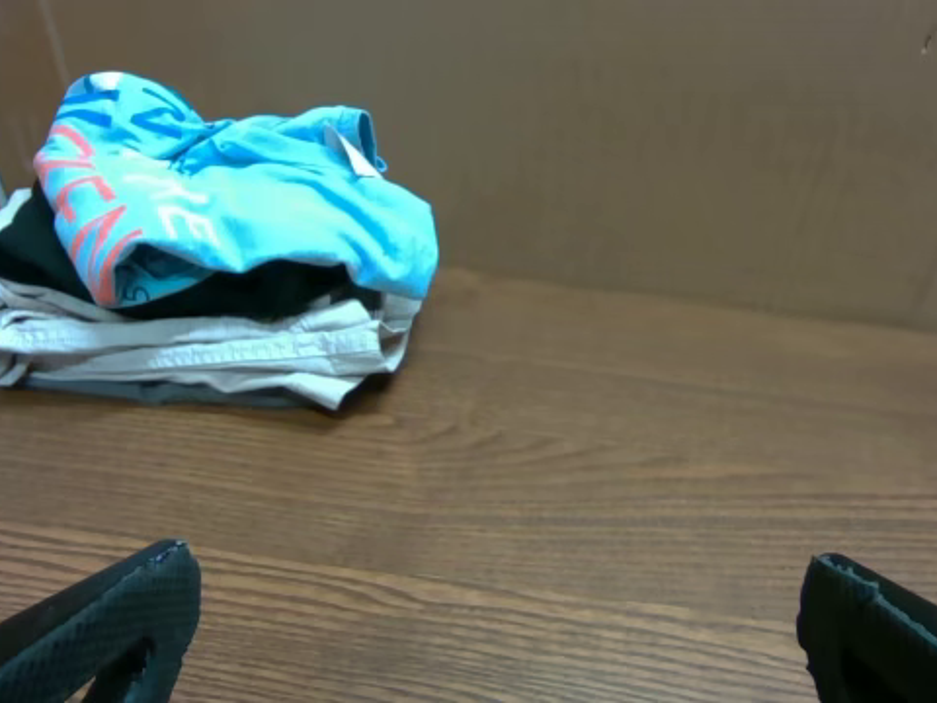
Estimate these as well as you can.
How far ahead of your fingertips is the black fabric at (18, 254), counting only the way the gripper faces, in cm?
Answer: 25.3
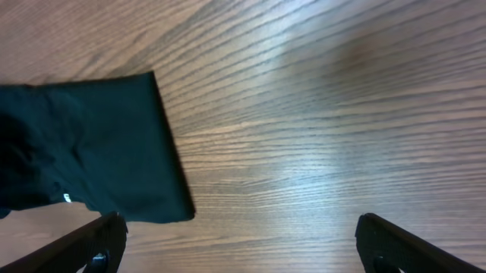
How far ahead of your fingertips is the black fabric at (88, 147), counting only the way the gripper faces, in cm?
Answer: 23.2
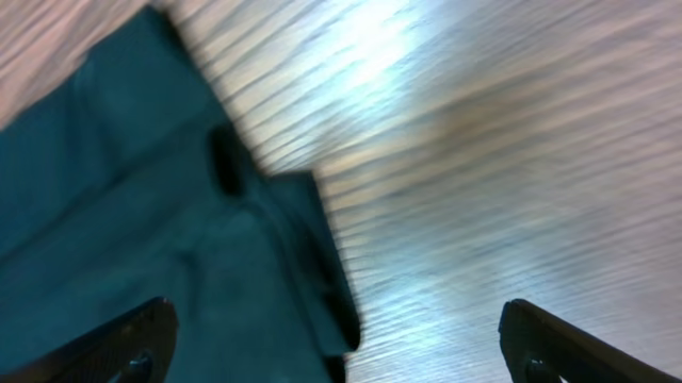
How far ahead of your fingertips is the black fabric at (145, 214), counting only the way the gripper faces, in cm?
Answer: 10.6
